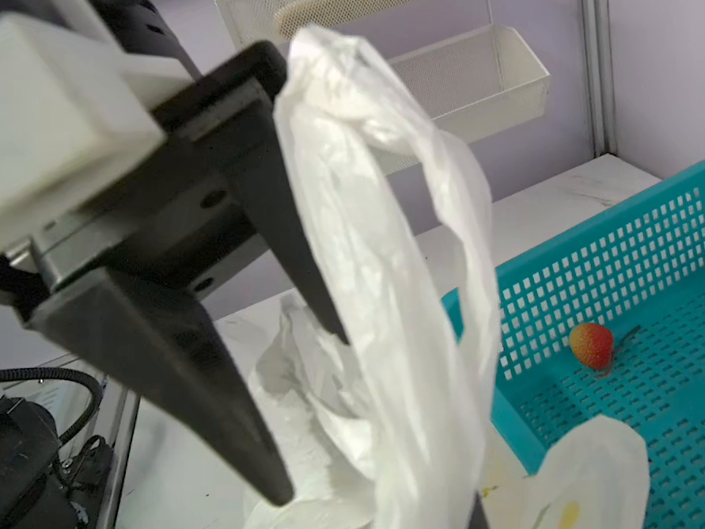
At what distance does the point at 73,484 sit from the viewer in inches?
22.19

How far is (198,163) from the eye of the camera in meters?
0.15

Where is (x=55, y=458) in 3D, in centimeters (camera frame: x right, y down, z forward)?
(-22.9, 14.1, 48.4)

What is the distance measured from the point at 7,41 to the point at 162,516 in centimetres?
52.6

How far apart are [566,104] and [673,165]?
181 mm

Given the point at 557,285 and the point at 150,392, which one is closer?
the point at 150,392

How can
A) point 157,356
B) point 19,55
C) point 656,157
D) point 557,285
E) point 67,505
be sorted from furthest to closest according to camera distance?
point 656,157
point 67,505
point 557,285
point 157,356
point 19,55

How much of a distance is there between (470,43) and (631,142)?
295 millimetres

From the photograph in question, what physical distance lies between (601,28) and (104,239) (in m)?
0.76

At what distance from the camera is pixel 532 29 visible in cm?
70.3

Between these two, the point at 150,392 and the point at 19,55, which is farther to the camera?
the point at 150,392

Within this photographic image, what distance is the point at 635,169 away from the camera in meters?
0.71

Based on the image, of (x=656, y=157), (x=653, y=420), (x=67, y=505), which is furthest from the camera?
(x=656, y=157)

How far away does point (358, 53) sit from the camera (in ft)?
0.27

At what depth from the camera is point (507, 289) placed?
18.07 inches

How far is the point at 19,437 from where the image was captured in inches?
18.18

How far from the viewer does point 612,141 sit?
777 mm

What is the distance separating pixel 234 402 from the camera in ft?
0.53

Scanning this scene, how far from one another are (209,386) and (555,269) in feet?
1.26

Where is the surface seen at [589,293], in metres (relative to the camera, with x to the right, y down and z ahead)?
(0.225, 0.025, 0.480)

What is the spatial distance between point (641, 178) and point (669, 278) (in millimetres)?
244

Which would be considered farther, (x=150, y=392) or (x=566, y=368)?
(x=566, y=368)

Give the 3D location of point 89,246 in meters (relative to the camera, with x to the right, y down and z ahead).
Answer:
(-0.064, -0.005, 0.147)
